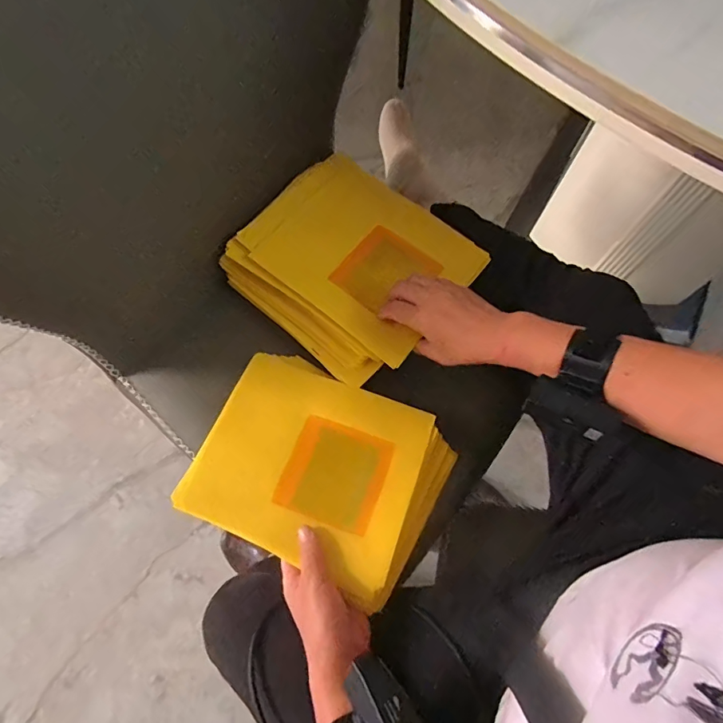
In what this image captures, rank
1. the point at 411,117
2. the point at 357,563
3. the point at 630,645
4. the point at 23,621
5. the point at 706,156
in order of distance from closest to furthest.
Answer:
the point at 630,645 < the point at 706,156 < the point at 357,563 < the point at 23,621 < the point at 411,117

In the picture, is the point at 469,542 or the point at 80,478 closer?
the point at 469,542

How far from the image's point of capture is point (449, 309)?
1.460 feet

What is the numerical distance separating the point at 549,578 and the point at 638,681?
0.18m

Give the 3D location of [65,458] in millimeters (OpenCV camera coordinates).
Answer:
(-621, 203, 944)

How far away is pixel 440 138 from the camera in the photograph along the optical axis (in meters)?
1.34

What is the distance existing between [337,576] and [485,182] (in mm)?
1255

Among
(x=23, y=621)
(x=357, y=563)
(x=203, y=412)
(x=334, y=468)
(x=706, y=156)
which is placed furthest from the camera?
(x=23, y=621)

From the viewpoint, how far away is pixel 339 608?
0.40m

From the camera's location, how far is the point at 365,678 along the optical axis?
31.5cm

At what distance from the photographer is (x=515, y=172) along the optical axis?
1.29m

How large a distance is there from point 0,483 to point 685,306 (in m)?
1.62

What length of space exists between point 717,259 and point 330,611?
122.8 cm

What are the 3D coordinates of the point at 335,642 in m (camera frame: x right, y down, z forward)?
(-0.021, 0.232, 0.372)

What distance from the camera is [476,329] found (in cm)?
43.0

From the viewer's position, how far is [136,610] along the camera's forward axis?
0.85 meters

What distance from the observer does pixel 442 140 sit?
133.5 cm

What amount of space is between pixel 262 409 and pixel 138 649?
2.122ft

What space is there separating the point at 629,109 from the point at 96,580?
1.11 m

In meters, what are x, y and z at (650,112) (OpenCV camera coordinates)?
(0.213, -0.183, 0.332)

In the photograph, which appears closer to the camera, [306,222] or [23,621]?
[306,222]

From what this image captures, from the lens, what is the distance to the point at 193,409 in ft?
1.80

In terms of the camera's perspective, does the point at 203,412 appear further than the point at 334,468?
Yes
